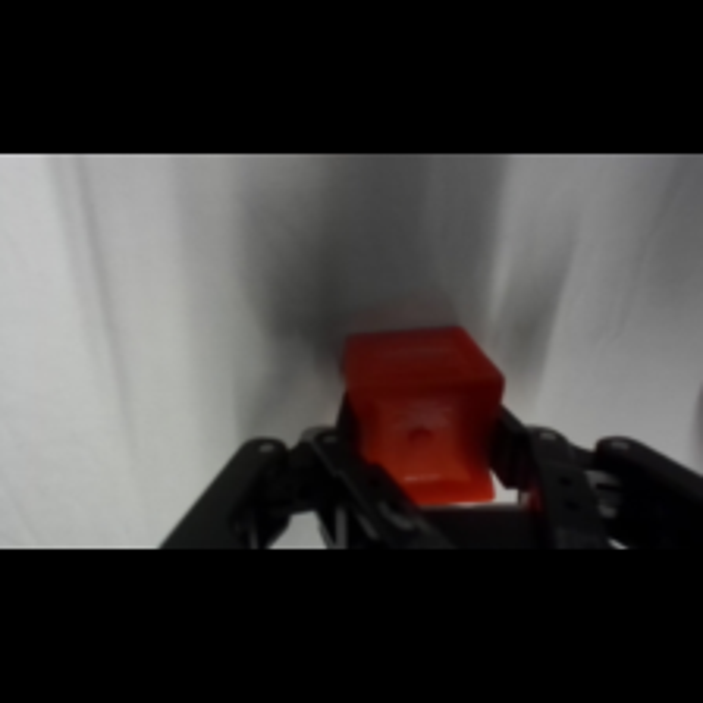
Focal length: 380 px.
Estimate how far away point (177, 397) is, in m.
0.189
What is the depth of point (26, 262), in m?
0.165
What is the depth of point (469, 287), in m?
0.165
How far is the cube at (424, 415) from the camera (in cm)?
12.9
